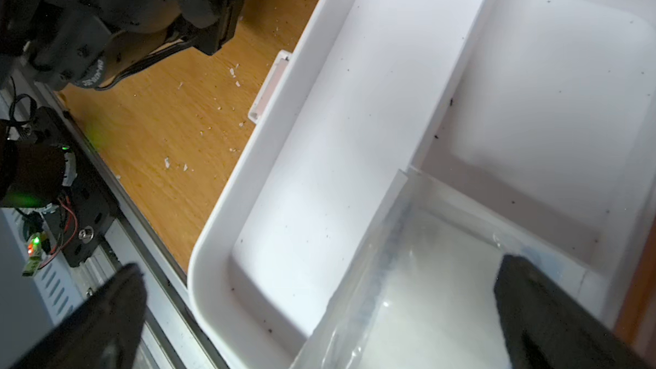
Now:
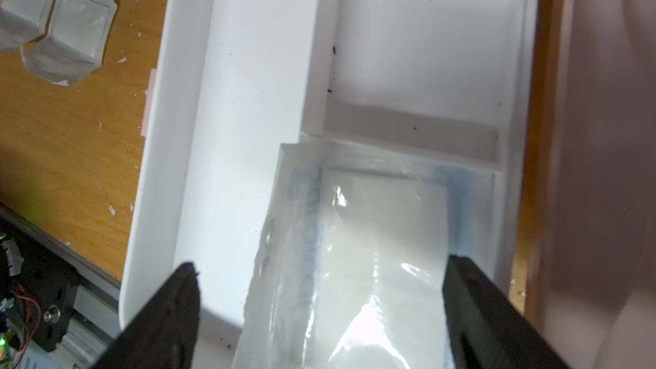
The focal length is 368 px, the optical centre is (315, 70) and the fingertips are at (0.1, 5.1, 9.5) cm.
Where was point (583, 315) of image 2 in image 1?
out of view
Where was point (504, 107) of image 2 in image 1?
[616, 216]
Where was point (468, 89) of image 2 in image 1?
[578, 185]
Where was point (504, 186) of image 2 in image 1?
[604, 291]
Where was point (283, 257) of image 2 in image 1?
[364, 270]
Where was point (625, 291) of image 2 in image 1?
out of view
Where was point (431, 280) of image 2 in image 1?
[497, 352]
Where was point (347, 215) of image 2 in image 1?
[424, 257]
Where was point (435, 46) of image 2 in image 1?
[555, 134]
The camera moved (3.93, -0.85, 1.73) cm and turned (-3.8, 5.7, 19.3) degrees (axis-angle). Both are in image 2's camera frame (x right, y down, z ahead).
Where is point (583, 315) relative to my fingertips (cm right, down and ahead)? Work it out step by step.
Same point in image 1: out of view, so can't triangulate
Depth by eye ≈ 12.6 cm
Right of the camera ≈ 9.2 cm
Down from the camera ≈ 7.9 cm
Offset = (right, down, depth) - fingertips = (9.2, 7.9, 12.6) - (0.1, 5.1, 9.5) = (9.1, 2.8, 3.1) cm
Between the fingers? no
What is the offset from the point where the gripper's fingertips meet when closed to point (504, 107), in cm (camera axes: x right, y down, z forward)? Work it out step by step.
Same point in image 1: (616, 216)
Lens distortion: small
With the camera's turn undone = (616, 216) rotated by (3.8, -5.7, -19.3) degrees = (580, 88)
Disparity in x = 580 - 504 = 76 px
Pixels from centre = 580 - 315 = 265 px
Depth = (focal length * move right - pixels from centre * move ahead) / disparity = (368 * 3.93 - 265 * 1.73) / 76 = (1446.24 - 458.45) / 76 = 987.79 / 76 = 13.0 cm
Right of the camera = (x - centre x) * depth / focal length = (504 - 315) * 13.0 / 368 = 6.7 cm
Down from the camera = (y - centre y) * depth / focal length = (107 - 70) * 13.0 / 368 = 1.3 cm
Offset = (right, down, depth) - fingertips = (6.7, 1.3, 13.0) - (0.1, 5.1, 9.5) = (6.6, -3.8, 3.5) cm
Between the fingers? no
